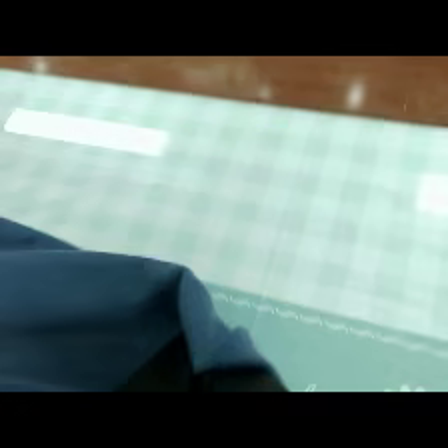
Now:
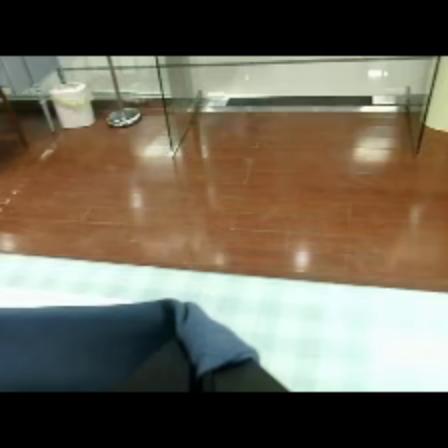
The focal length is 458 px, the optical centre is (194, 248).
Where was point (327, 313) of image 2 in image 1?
[378, 156]
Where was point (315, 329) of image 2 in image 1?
[362, 172]
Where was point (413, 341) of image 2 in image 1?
out of view
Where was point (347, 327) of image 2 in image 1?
[398, 172]
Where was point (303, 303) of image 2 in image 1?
[353, 143]
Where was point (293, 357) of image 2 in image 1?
[334, 201]
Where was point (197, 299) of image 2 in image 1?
[237, 135]
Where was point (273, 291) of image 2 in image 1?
[321, 129]
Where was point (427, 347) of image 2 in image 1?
out of view
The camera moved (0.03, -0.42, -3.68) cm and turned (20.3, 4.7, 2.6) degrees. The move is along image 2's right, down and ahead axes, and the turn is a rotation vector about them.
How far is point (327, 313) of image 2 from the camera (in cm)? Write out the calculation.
Same point in image 1: (378, 156)
Lens distortion: small
Without the rotation = (378, 156) rotated by (-20.3, -4.7, -2.6) degrees = (333, 313)
Shift in x = 333 − 327 = 6 px, too small to triangulate
Depth ≈ 82.3 cm
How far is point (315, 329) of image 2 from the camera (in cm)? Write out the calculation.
Same point in image 1: (362, 172)
Lens distortion: small
Without the rotation = (362, 172) rotated by (-20.3, -4.7, -2.6) degrees = (321, 329)
Shift in x = 321 − 315 = 6 px, too small to triangulate
Depth ≈ 80.1 cm
